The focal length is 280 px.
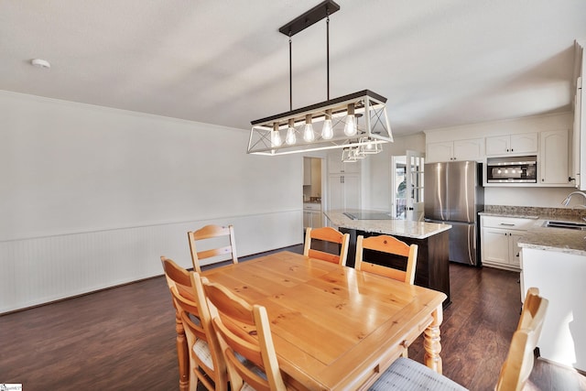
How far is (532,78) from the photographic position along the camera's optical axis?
8.68 ft

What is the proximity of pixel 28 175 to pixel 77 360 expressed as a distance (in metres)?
2.19

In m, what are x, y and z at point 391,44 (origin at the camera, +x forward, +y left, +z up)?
(2.01, -0.72, 1.11)

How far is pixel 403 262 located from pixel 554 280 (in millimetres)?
1122

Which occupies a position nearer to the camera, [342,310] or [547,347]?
[342,310]

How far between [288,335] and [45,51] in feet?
8.77

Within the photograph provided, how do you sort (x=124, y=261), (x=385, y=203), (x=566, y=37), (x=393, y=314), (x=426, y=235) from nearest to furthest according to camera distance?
1. (x=393, y=314)
2. (x=566, y=37)
3. (x=426, y=235)
4. (x=124, y=261)
5. (x=385, y=203)

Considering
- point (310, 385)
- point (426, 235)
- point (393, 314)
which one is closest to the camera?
point (310, 385)

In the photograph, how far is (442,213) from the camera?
464 cm

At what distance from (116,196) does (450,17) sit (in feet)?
13.2

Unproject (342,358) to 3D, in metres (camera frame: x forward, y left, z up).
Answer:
(0.98, -0.18, -0.58)

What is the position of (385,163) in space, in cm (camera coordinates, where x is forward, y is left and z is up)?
(593, -200, 69)

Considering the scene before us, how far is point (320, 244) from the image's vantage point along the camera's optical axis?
5.98m

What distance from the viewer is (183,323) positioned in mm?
1572

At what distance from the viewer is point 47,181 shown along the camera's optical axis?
3201 mm

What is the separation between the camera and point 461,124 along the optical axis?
4637 mm

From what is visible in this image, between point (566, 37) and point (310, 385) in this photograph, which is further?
point (566, 37)

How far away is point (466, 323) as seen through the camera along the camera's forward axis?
263 cm

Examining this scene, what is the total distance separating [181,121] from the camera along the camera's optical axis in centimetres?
424

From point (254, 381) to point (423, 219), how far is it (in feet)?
15.2

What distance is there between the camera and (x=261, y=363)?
38.1 inches

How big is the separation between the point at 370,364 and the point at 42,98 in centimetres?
416
